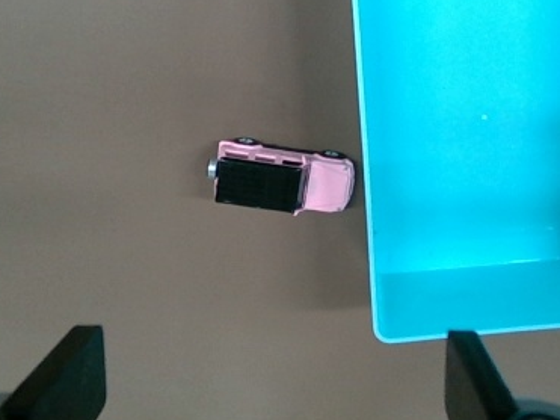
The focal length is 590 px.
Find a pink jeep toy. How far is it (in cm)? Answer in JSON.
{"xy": [257, 174], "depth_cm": 50.6}
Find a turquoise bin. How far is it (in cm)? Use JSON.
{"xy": [518, 50], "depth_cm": 52.9}
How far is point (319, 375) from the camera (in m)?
0.609
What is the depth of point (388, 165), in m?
0.555
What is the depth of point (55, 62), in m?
0.525
